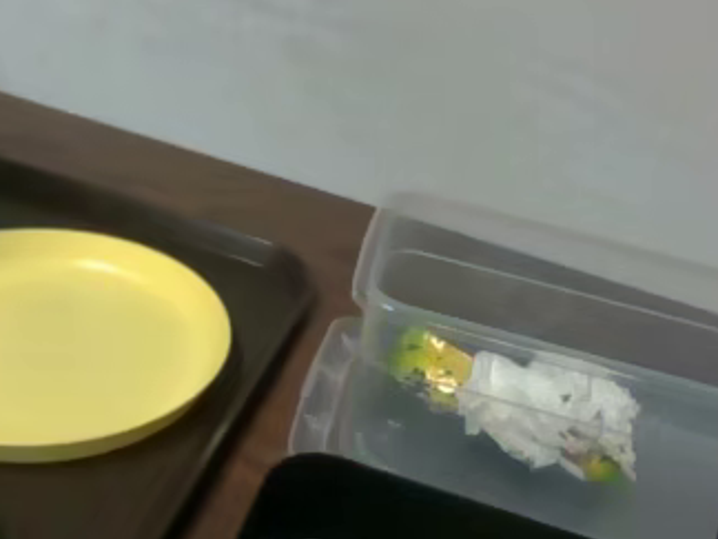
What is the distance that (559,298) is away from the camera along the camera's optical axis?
0.401 meters

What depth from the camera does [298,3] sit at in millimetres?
579

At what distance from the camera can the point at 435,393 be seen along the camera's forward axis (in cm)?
36.8

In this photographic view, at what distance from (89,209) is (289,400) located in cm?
22.8

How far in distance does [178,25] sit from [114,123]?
115mm

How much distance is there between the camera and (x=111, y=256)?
0.437m

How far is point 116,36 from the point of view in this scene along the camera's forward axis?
2.065ft

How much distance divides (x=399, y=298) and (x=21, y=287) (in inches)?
8.53

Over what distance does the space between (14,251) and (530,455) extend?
1.028ft

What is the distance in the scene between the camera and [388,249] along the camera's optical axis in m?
0.362

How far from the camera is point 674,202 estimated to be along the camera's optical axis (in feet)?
1.855

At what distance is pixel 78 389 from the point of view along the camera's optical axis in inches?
13.61

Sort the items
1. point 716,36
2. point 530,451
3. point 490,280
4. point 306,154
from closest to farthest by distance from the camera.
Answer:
point 530,451, point 490,280, point 716,36, point 306,154

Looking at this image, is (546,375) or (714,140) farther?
(714,140)

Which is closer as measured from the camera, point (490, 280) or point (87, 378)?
point (87, 378)

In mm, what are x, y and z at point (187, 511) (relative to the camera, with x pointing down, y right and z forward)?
(102, -73, 299)

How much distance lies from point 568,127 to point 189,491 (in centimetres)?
40.6

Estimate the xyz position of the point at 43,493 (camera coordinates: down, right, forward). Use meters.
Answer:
(0.093, -0.131, 0.291)

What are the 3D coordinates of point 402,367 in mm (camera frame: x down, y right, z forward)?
(52, 23, 380)

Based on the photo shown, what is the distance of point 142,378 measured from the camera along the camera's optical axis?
36.3 cm

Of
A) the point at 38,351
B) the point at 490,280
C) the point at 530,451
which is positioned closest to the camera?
the point at 530,451

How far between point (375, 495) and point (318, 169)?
0.388 m
